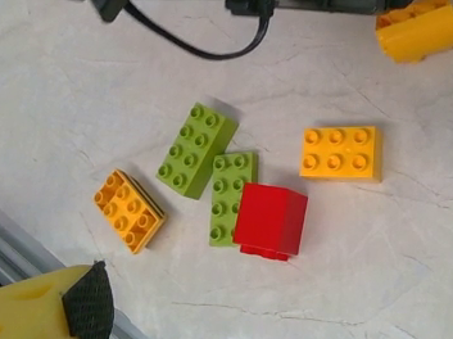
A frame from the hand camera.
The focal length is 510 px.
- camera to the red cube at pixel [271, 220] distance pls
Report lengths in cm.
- 30.5 centimeters.
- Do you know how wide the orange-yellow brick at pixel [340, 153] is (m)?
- 0.033 meters.
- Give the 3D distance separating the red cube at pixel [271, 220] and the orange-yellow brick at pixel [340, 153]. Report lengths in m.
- 0.059 meters.
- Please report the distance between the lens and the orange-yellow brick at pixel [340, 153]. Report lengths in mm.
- 312 millimeters.
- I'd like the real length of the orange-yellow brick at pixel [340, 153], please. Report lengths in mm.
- 50 millimeters.
